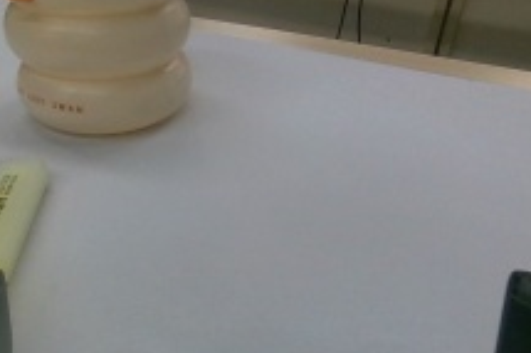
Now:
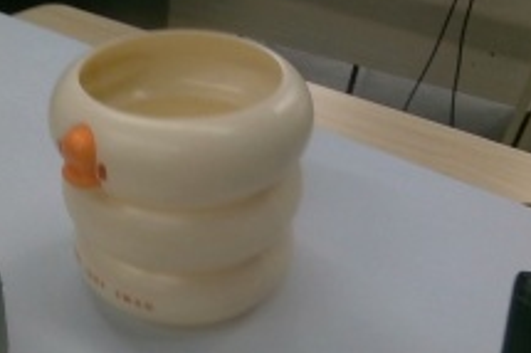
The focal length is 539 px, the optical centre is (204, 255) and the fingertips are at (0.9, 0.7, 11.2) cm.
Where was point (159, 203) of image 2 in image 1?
[79, 9]
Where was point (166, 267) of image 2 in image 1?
[90, 75]
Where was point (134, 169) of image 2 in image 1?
out of view
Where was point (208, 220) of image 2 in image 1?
[118, 26]
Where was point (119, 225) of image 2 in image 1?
[50, 41]
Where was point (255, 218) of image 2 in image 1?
[154, 26]
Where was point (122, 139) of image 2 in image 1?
out of view
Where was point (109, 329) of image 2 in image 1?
[50, 142]
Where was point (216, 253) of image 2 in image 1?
[126, 56]
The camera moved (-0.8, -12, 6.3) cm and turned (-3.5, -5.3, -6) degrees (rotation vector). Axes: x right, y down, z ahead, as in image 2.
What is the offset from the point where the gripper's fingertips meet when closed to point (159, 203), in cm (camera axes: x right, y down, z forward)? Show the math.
Same point in image 1: (79, 9)
Lens distortion: small
Without the rotation = (79, 9) rotated by (3.5, 5.3, 6) degrees = (156, -37)
Disparity in y = -37 − 203 = -240 px
Pixels from centre = -37 − 255 = -292 px
Depth = (focal length × move down − pixels from centre × move ahead) ÷ disparity = (539 × (-12) − (-292) × 6.3) ÷ (-240) = (-6468 − (-1839.6)) ÷ (-240) = -4628.4 ÷ (-240) = 19.3 cm
Right of the camera = (x − centre x) × depth ÷ focal length = (159 − 204) × 19.3 ÷ 539 = -1.6 cm
Down from the camera = (y − centre y) × depth ÷ focal length = (203 − 255) × 19.3 ÷ 539 = -1.9 cm
Offset = (right, down, depth) − fingertips = (-1.6, -1.9, 19.3) − (0.9, 0.7, 11.2) = (-2.5, -2.6, 8.1) cm
Between the fingers? no
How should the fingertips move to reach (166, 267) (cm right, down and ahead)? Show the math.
Same point in image 1: (90, 75)
Lens distortion: small
Without the rotation = (90, 75) rotated by (3.5, 5.3, 6) degrees = (160, 32)
Disparity in y = 32 − 267 = -235 px
Pixels from centre = 32 − 255 = -223 px
Depth = (focal length × move down − pixels from centre × move ahead) ÷ disparity = (539 × (-12) − (-223) × 6.3) ÷ (-235) = (-6468 − (-1404.9)) ÷ (-235) = -5063.1 ÷ (-235) = 21.5 cm
Right of the camera = (x − centre x) × depth ÷ focal length = (166 − 204) × 21.5 ÷ 539 = -1.5 cm
Down from the camera = (y − centre y) × depth ÷ focal length = (267 − 255) × 21.5 ÷ 539 = 0.5 cm
Offset = (right, down, depth) − fingertips = (-1.5, 0.5, 21.5) − (0.9, 0.7, 11.2) = (-2.4, -0.2, 10.3) cm
Between the fingers? no
